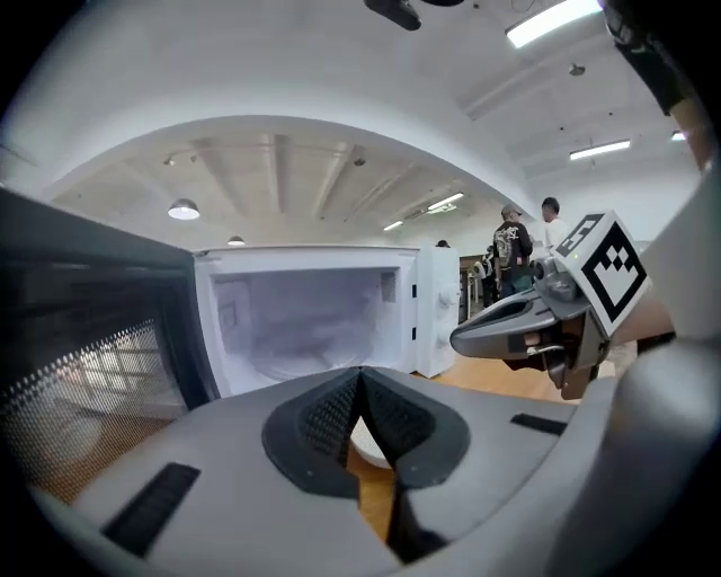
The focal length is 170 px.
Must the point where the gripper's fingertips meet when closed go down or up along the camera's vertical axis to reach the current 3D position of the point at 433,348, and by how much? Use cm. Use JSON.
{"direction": "down", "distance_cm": 5.8}

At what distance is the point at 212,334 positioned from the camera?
167 millimetres

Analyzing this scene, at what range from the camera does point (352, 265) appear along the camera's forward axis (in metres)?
0.24

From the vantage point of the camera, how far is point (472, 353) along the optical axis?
0.12 m

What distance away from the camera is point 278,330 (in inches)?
17.80

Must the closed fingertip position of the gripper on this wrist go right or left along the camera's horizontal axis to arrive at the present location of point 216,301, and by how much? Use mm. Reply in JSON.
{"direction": "left", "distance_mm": 192}

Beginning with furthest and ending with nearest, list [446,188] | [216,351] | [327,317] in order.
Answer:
[446,188], [327,317], [216,351]

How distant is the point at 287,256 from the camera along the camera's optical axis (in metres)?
0.21

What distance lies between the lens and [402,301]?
0.941ft

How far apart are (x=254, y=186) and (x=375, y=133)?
362.8 cm

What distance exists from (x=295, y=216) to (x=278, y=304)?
524.6cm

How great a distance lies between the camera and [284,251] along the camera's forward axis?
0.20 meters

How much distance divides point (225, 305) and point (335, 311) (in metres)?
0.30

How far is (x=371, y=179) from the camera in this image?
11.792 ft

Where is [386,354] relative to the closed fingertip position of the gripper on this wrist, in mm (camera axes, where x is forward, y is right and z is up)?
(217, 48, -82)

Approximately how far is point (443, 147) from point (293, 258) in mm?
2234

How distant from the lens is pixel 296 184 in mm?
3632

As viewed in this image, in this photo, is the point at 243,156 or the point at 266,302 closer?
the point at 266,302

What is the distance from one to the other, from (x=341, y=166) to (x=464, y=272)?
10.228 ft

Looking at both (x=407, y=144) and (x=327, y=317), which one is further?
(x=407, y=144)

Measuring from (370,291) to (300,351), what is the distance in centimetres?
20.5

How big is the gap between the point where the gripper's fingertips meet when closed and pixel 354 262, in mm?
164

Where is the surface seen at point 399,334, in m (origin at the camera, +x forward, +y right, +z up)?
(0.297, 0.073, -0.085)

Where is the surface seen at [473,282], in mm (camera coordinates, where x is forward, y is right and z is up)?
(4398, 3325, 148)

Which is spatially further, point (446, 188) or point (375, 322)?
point (446, 188)

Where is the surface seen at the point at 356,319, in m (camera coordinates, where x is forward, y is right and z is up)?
(0.468, -0.007, -0.090)

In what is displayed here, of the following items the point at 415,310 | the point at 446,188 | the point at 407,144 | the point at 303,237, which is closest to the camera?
the point at 415,310
